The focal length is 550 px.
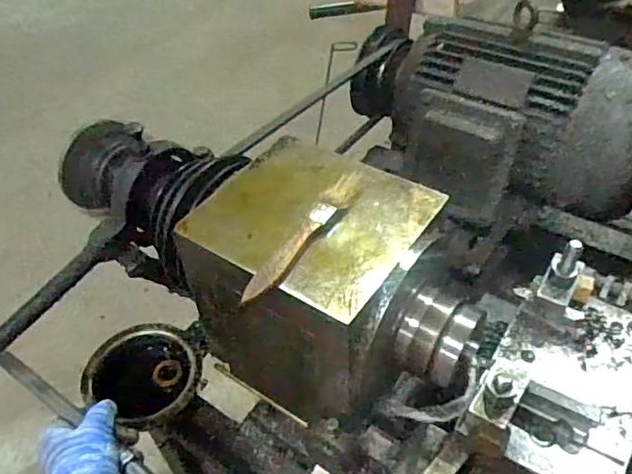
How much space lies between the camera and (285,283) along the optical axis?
1.318ft

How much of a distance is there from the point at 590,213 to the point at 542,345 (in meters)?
0.247

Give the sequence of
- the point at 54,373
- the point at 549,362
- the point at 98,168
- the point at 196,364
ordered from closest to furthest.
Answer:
the point at 549,362
the point at 98,168
the point at 196,364
the point at 54,373

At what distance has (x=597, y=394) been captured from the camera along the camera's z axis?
1.432 feet

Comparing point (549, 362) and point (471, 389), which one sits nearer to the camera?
point (471, 389)

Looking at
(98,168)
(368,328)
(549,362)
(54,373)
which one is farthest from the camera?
(54,373)

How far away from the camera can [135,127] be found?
549 millimetres

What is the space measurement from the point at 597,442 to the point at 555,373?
2.36 inches

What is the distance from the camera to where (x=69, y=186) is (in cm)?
60.8

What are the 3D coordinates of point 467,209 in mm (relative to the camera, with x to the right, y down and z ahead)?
(173, -32, 642)

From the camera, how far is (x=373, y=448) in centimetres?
49.5

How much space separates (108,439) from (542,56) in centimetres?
59.6

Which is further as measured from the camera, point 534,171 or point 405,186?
point 534,171

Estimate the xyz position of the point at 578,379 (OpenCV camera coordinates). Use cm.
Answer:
(20.8, 11.3, 44.6)

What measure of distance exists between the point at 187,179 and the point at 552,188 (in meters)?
0.408

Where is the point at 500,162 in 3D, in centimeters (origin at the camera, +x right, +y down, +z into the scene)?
(19.8, -8.0, 60.3)

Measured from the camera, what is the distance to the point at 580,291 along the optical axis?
0.487 meters

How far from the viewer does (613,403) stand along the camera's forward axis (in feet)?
1.411

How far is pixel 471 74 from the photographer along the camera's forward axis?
652mm

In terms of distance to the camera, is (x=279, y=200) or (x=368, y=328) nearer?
(x=368, y=328)

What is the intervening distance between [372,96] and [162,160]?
13.44 inches

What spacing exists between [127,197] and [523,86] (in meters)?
0.447

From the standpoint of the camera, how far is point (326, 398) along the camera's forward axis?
48.7 cm
